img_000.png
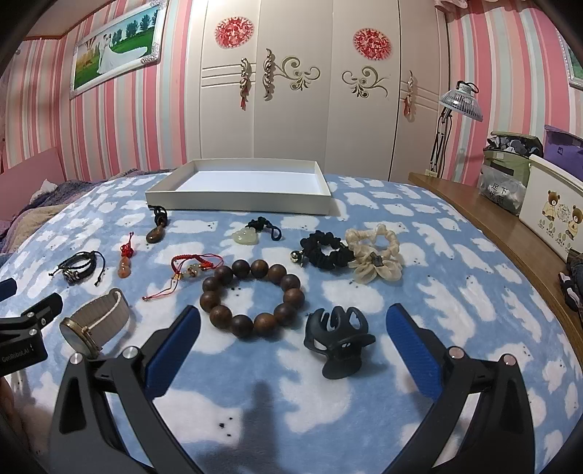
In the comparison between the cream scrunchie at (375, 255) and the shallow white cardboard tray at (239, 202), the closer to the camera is the cream scrunchie.
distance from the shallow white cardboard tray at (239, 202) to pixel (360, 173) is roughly 107.2 cm
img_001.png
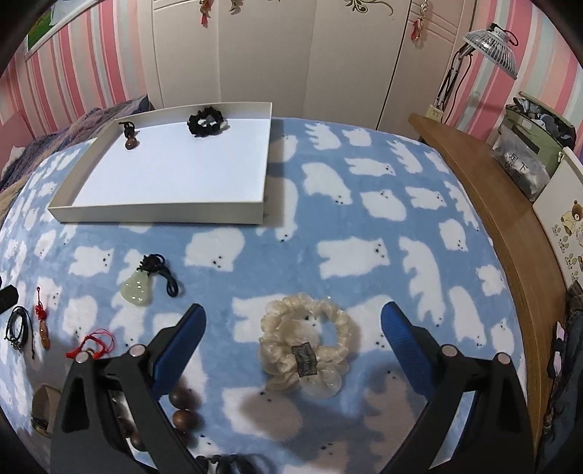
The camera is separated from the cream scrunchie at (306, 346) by 15.6 cm.
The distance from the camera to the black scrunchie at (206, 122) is 33.5 cm.
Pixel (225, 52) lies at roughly 69.2 cm from the camera.
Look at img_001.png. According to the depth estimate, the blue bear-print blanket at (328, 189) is 26.4 cm from the camera.
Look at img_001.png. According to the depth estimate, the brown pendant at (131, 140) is 28.9 cm from the camera.
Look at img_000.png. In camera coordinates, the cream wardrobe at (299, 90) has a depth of 100.4 cm.
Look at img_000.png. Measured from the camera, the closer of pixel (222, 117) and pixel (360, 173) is pixel (222, 117).
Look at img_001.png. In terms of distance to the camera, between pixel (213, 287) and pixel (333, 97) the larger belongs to pixel (333, 97).
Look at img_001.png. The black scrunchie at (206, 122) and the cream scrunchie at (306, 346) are 37.5 cm apart.
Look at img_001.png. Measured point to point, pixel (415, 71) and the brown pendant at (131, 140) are 118.8 cm apart.
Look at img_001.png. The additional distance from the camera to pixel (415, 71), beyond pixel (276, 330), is 58.4 cm.
